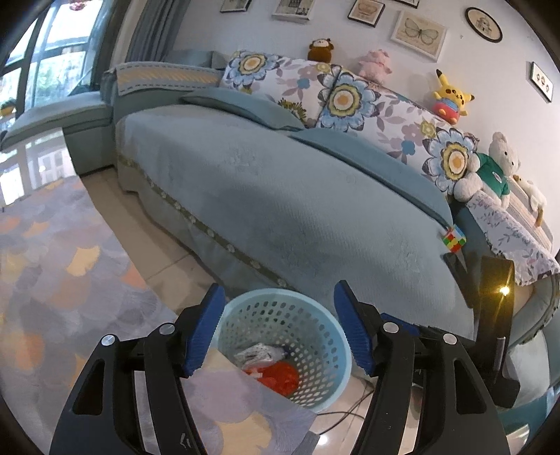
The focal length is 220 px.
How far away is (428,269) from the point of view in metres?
0.392

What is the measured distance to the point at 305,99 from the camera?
2.836 feet

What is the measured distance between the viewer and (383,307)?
1.345ft

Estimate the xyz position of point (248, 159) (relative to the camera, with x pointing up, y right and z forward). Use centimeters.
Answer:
(18.5, -8.0, 51.9)

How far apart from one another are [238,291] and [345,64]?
4.257ft

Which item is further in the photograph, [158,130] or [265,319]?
[158,130]

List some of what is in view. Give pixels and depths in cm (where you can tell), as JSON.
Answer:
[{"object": "patterned rug", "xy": [53, 273]}, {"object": "colour cube", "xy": [454, 240], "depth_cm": 46.3}, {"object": "teal-covered sofa", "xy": [280, 196], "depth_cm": 44.8}, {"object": "pale blue perforated basket", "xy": [333, 336], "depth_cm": 41.3}]

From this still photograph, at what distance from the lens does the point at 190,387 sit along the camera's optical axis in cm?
13.9

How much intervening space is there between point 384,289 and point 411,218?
0.256 metres

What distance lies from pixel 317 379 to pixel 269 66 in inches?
50.48

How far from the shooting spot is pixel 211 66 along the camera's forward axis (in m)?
1.230

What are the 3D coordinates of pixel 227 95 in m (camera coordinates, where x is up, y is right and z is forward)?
(0.640, -0.245, 0.836)

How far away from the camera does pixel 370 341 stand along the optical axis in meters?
0.071

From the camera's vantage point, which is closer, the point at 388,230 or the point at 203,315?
the point at 203,315

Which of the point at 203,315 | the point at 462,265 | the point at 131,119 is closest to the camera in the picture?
the point at 203,315

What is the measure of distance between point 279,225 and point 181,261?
1.460ft

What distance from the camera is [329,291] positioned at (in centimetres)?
46.8

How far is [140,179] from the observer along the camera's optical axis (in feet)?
2.387
